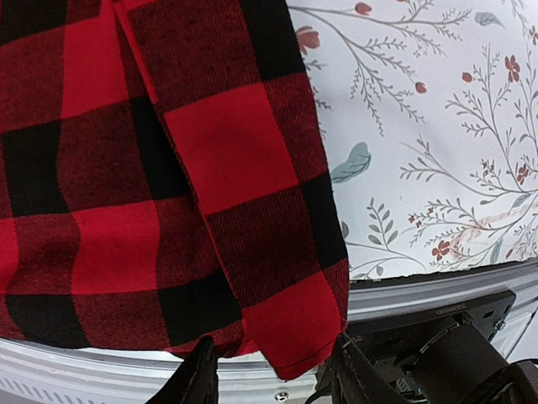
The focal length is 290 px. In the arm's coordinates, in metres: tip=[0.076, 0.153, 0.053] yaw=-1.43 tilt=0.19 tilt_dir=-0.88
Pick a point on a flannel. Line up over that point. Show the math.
Flannel: at (169, 219)
Spot straight below the gripper: (265, 309)
Offset right in the image ≈ -0.035 m
Offset up in the image ≈ 0.038 m
Image right, in the arm's axes = (cos(yaw), sin(yaw)) = (cos(-1.43), sin(-1.43)) = (0.140, -0.990)
Image up, in the arm's axes = (-sin(yaw), cos(yaw)) = (0.990, 0.140)
Move = offset right * image right + offset up * image up = -0.035 * (0.140, -0.990) + 0.038 * (0.990, 0.140) = (0.033, 0.040) m
Goal = tip + move = (0.076, 0.153) + (0.033, 0.040) = (0.109, 0.193) m
Distance to move = sqrt(0.033^2 + 0.040^2) = 0.052 m
Lined up already (within 0.02 m)? 0.052 >= 0.02, so no
